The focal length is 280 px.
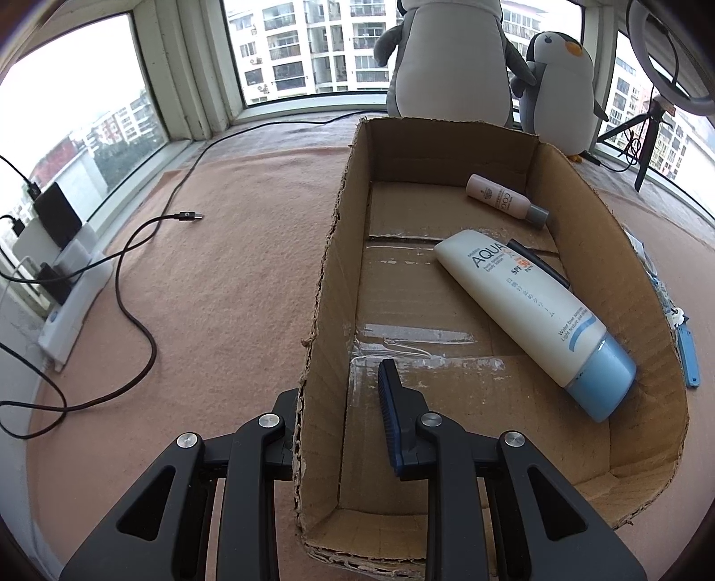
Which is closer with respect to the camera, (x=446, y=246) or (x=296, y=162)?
(x=446, y=246)

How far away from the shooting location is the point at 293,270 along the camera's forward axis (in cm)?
18.2

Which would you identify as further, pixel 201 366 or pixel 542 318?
pixel 201 366

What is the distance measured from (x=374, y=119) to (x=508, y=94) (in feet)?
0.775

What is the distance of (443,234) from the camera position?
0.184 metres

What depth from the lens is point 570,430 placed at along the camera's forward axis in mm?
99

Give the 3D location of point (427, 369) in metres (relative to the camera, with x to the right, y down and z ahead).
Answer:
(0.038, 0.036, 0.131)

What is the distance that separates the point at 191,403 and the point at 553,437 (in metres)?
0.199

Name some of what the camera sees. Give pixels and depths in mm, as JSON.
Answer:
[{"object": "small pink bottle", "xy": [505, 201], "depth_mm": 182}, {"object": "cardboard box", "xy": [331, 277], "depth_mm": 104}]

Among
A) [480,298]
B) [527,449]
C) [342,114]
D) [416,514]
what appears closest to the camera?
[527,449]

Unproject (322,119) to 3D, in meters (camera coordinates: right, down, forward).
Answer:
(-0.048, -0.288, 0.375)

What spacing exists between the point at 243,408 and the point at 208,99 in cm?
50.4

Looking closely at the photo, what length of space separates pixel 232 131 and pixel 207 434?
1.579 feet

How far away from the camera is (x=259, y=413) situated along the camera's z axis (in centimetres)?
12.8

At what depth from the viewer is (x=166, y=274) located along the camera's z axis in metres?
0.194

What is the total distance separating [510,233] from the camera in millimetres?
180

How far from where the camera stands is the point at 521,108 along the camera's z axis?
294 mm

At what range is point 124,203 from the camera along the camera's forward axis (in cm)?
26.9
